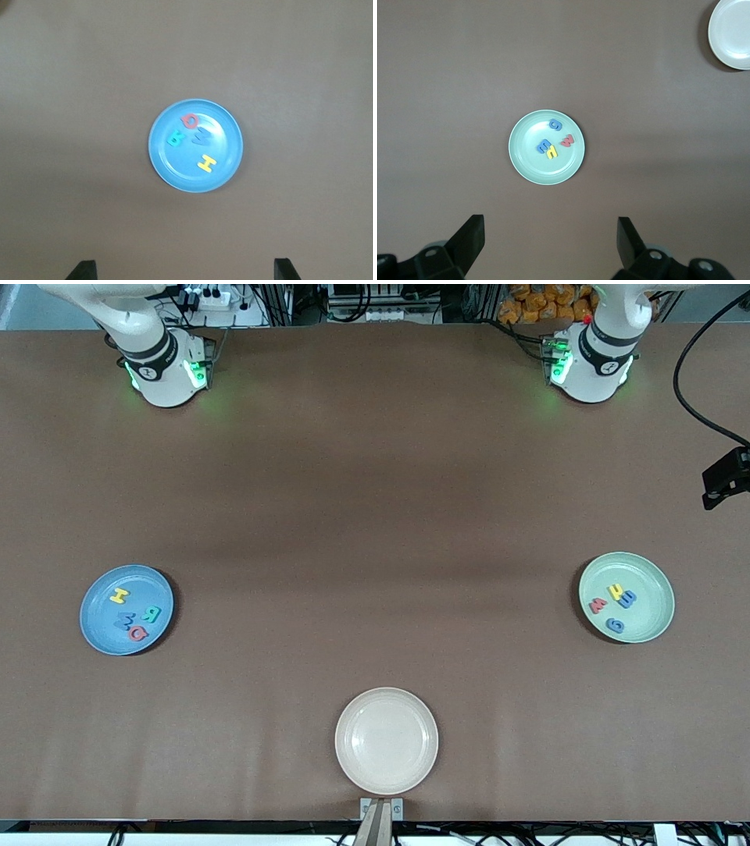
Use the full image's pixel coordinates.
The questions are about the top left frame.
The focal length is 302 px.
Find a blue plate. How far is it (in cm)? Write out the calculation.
Pixel: (177, 172)
Endpoints: (147, 145), (242, 145)
Apparent span = 242 - 147 = 95 px
Actual span ≈ 20.0 cm
Distance = focal length * actual span / apparent span = 302 * 20.0 / 95 = 63.6 cm
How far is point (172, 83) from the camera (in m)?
0.645
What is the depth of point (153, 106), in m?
0.649
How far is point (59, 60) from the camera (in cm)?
64.2
